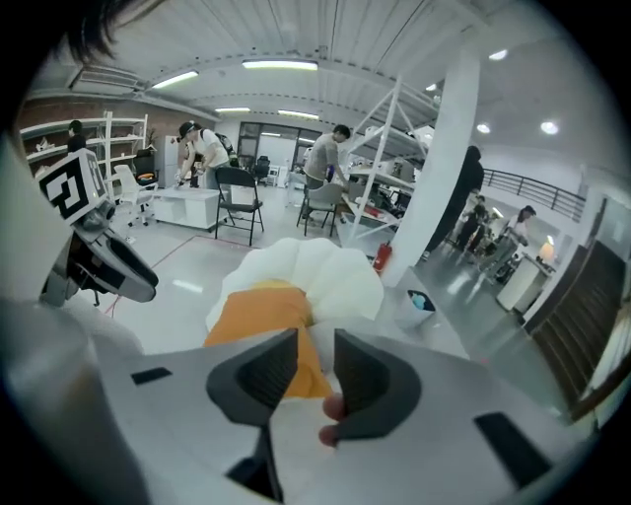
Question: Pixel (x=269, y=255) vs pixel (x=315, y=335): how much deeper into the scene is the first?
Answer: 38.6 cm.

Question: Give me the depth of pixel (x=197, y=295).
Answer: Roughly 86.1 cm from the viewpoint.

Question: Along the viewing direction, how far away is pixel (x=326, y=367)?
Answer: Roughly 39.6 cm.

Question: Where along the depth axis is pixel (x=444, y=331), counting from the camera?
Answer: 78.3 cm or so.

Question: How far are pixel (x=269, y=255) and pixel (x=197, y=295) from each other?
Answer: 60.6 cm or so.

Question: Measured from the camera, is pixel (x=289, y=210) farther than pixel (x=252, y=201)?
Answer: yes

